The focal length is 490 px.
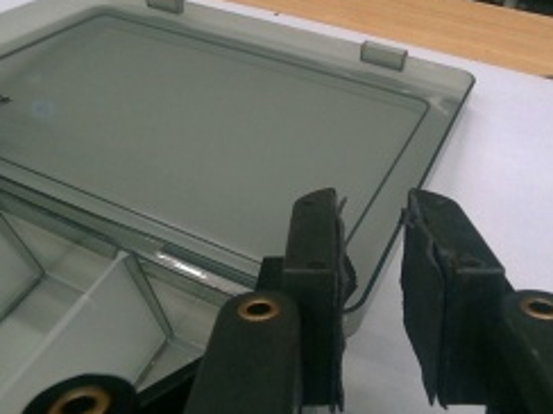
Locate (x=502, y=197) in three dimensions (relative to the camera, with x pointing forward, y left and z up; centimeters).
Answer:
(16.7, -8.0, 0.3)

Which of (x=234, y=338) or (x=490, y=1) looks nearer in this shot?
(x=234, y=338)

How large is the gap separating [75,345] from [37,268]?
0.06 meters

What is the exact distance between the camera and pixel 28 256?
0.15 metres

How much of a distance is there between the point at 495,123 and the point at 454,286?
146 millimetres

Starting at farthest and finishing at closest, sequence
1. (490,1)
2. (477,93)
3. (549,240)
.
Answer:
(490,1) > (477,93) > (549,240)

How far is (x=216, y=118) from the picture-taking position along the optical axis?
195 mm

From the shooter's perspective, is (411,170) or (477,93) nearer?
(411,170)

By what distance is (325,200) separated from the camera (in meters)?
0.10

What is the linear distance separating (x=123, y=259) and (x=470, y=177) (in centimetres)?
12.4

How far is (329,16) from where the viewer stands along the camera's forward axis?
0.29 metres

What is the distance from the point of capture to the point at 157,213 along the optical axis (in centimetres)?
16.1

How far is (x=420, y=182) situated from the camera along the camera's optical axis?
0.550 ft

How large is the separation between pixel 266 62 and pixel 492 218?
0.396ft

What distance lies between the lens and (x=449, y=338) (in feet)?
0.24

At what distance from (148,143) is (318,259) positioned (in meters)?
0.12

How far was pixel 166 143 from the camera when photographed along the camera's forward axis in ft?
0.61

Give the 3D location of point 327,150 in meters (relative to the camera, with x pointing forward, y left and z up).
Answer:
(0.181, -0.019, 0.021)

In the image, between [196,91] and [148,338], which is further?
[196,91]

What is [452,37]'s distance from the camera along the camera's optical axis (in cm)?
27.2

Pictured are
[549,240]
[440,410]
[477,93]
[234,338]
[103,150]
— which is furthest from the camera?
[477,93]

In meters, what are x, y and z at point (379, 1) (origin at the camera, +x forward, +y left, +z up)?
(0.303, -0.065, 0.130)

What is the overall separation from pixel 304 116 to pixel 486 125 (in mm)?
74
